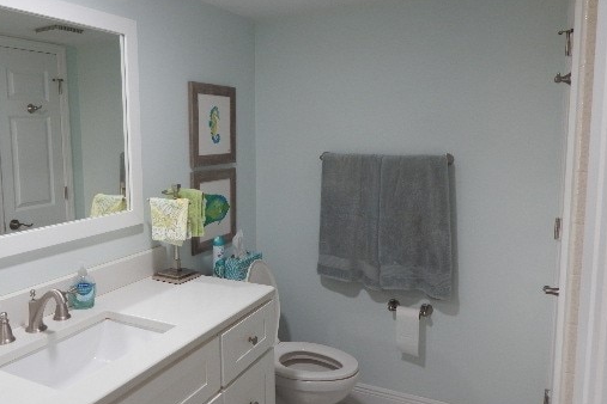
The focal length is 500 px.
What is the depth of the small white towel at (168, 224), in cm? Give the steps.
Endpoints: (171, 198), (171, 245)
True size ≈ 18.9 cm
Size in pixels = 245 - 198 = 47 px
Distance = focal length · true size / size in pixels = 500 · 18.9 / 47 = 201.1 cm
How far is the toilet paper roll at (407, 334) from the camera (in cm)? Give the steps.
Endpoints: (407, 307), (407, 354)
True size ≈ 24.3 cm
Size in pixels = 354 - 307 = 47 px
Distance = focal length · true size / size in pixels = 500 · 24.3 / 47 = 258.5 cm
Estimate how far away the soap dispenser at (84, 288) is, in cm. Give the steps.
Endpoints: (82, 266), (82, 309)
True size ≈ 14.8 cm
Size in pixels = 309 - 266 = 43 px
Distance = focal length · true size / size in pixels = 500 · 14.8 / 43 = 172.1 cm
